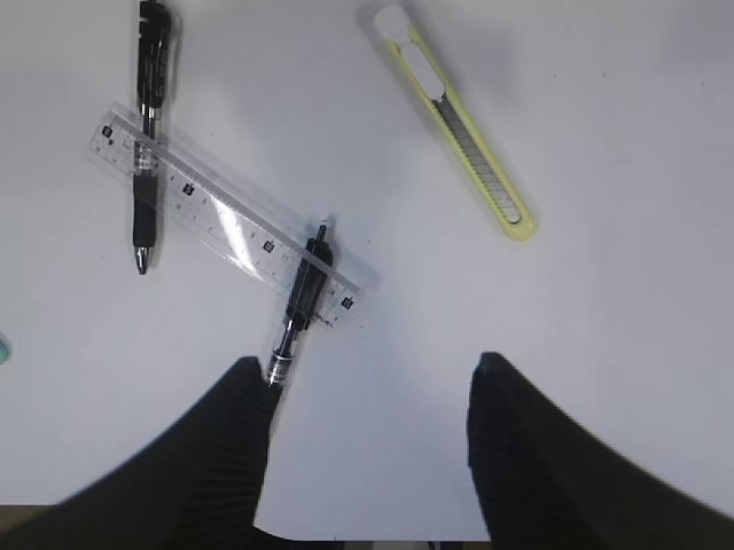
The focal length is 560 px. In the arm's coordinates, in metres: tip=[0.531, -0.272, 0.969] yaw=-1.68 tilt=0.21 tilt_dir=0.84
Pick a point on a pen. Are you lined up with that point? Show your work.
Pen: at (151, 46)
Where the gripper would land: (414, 201)
Offset right in the image ≈ -0.130 m
Offset up in the image ≈ 0.073 m
Image right, in the arm's axes = (cos(yaw), sin(yaw)) = (cos(-1.68), sin(-1.68)) = (-0.109, -0.994)
Image up, in the arm's axes = (-sin(yaw), cos(yaw)) = (0.994, -0.109)
Move = offset right × image right + offset up × image up = -0.130 × (-0.109, -0.994) + 0.073 × (0.994, -0.109) = (0.087, 0.121) m
Goal = tip + move = (0.531, -0.272) + (0.087, 0.121) = (0.618, -0.151) m
Distance to move = √(0.087² + 0.121²) = 0.149 m
Lined up (within 0.02 m)? 0.149 ≥ 0.02, so no
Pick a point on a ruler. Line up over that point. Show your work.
Ruler: at (227, 220)
Where the gripper would land: (414, 201)
Offset right in the image ≈ -0.094 m
Offset up in the image ≈ -0.011 m
Image right, in the arm's axes = (cos(yaw), sin(yaw)) = (cos(-1.68), sin(-1.68)) = (-0.109, -0.994)
Image up, in the arm's axes = (-sin(yaw), cos(yaw)) = (0.994, -0.109)
Move = offset right × image right + offset up × image up = -0.094 × (-0.109, -0.994) + (-0.011) × (0.994, -0.109) = (-0.001, 0.095) m
Goal = tip + move = (0.531, -0.272) + (-0.001, 0.095) = (0.530, -0.177) m
Distance to move = √((-0.001)² + 0.095²) = 0.095 m
Lined up already (within 0.02 m)? 0.095 ≥ 0.02, so no
